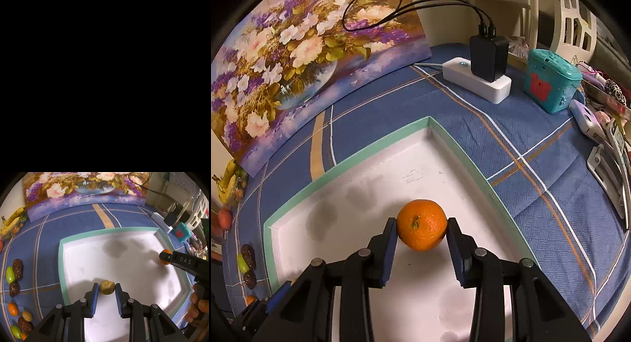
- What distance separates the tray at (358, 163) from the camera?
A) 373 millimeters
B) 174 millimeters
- B) 174 millimeters
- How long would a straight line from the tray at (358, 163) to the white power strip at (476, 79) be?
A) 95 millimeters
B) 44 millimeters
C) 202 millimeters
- C) 202 millimeters
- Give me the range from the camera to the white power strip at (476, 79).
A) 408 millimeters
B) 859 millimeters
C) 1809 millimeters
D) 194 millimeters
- D) 194 millimeters
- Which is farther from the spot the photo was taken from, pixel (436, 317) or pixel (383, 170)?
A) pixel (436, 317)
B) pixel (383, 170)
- B) pixel (383, 170)
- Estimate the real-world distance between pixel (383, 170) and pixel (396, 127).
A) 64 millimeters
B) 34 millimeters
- A) 64 millimeters
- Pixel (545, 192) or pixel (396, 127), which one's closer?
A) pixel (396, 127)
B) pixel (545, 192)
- B) pixel (545, 192)
